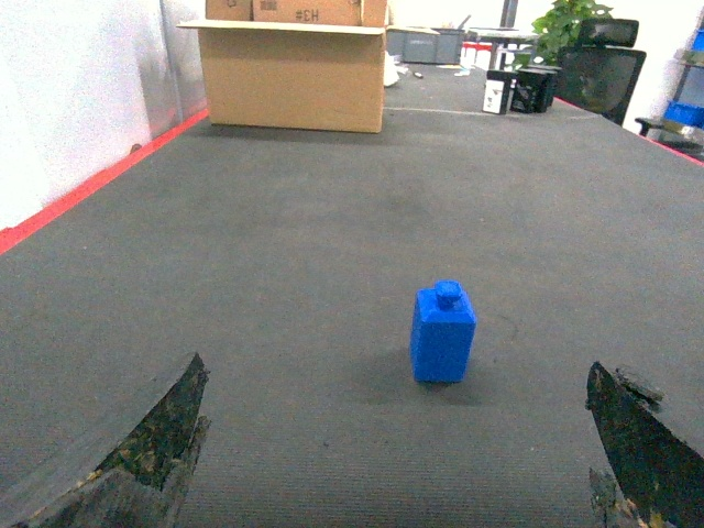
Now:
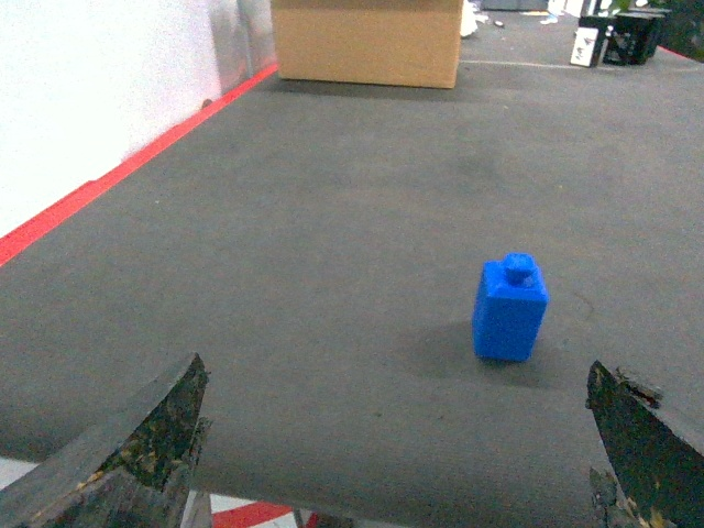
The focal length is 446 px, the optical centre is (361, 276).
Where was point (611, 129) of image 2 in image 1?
[521, 168]
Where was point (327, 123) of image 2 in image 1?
[260, 166]
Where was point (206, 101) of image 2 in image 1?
[135, 146]
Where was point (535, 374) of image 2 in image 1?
[470, 393]
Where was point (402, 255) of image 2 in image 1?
[339, 289]
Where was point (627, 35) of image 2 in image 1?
[528, 88]
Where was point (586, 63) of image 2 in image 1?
[496, 110]
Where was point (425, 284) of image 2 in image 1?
[363, 315]
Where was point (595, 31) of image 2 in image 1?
[502, 83]
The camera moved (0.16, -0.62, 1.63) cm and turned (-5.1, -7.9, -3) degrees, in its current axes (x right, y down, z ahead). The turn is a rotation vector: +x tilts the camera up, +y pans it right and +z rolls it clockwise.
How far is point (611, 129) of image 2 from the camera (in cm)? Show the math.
Match in image 1: (521, 168)
Lens distortion: small
With the camera's turn undone = (521, 168) rotated by (5.1, 7.9, 3) degrees = (607, 127)
Disparity in x = 607 - 611 = -4 px, too small to triangulate
Depth by eye: about 88.1 cm
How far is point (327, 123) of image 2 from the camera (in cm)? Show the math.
Match in image 1: (260, 166)
Lens distortion: small
With the camera's turn undone = (260, 166) rotated by (5.1, 7.9, 3) degrees = (328, 122)
Disparity in x = 328 - 327 = 1 px, too small to triangulate
Depth by eye: about 89.1 cm
